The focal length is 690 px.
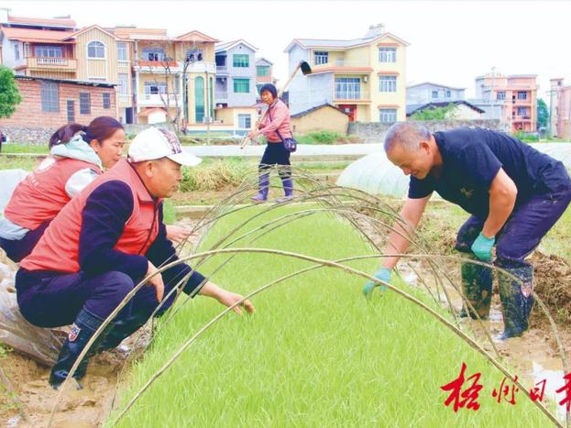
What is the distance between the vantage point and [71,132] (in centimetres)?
350

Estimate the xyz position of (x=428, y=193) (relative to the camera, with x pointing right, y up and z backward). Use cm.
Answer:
(77, 11, -371)

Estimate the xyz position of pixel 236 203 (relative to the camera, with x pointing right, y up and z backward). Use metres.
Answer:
(-0.36, 0.08, -5.09)

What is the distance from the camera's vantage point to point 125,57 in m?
39.0

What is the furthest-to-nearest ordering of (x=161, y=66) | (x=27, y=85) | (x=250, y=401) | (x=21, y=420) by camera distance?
(x=161, y=66) > (x=27, y=85) > (x=21, y=420) > (x=250, y=401)

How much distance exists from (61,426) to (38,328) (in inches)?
34.3

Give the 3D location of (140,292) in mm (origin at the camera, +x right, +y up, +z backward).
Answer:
(-661, -360, -3149)

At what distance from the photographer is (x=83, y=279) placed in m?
2.92

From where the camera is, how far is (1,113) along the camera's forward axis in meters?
25.3

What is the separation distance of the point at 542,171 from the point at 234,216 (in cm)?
455

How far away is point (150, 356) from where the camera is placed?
9.18ft

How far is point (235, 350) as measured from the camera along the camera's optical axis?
280cm

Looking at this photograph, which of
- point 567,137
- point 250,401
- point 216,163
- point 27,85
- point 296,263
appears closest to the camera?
point 250,401

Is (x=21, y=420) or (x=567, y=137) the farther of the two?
(x=567, y=137)

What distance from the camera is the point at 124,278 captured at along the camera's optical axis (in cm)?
293

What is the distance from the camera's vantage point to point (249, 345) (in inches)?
113

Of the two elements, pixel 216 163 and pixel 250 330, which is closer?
pixel 250 330

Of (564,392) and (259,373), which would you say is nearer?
(259,373)

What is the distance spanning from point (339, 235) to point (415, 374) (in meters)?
3.52

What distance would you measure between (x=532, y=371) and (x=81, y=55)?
125ft

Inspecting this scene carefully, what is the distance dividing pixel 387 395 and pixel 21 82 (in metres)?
32.3

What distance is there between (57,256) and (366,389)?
1444 mm

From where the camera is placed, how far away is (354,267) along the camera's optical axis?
174 inches
